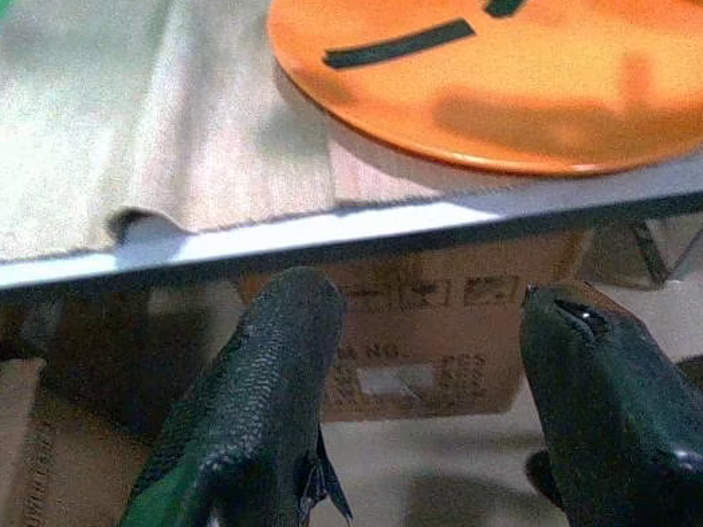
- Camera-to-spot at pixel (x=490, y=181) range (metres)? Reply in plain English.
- Maybe 0.219 m.
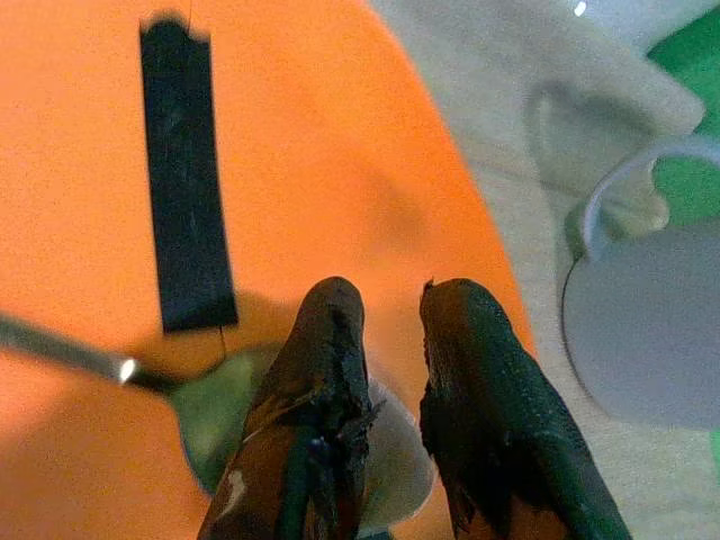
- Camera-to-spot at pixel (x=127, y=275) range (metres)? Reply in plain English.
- Maybe 0.103 m.
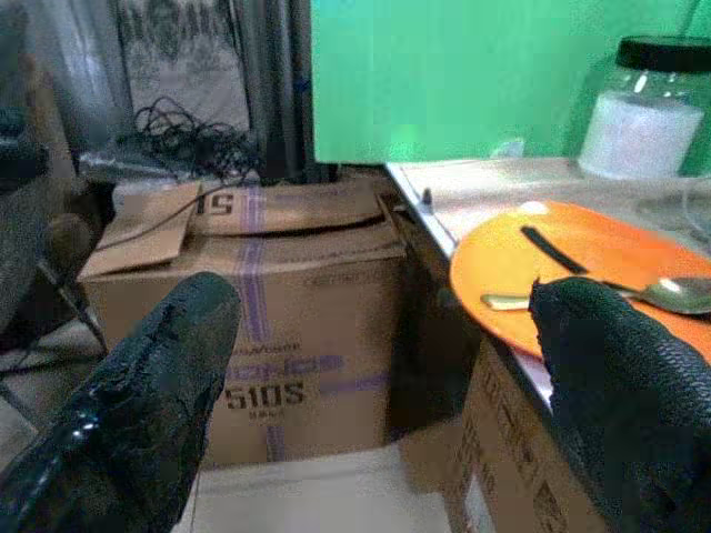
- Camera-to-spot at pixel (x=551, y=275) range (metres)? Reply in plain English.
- Maybe 0.383 m.
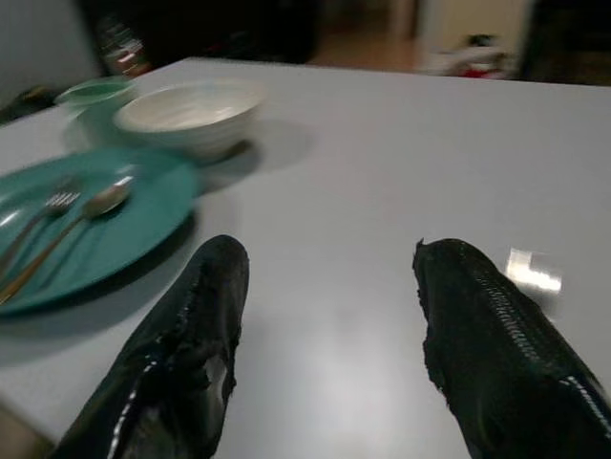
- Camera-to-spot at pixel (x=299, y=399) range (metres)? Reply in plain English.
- Maybe 0.214 m.
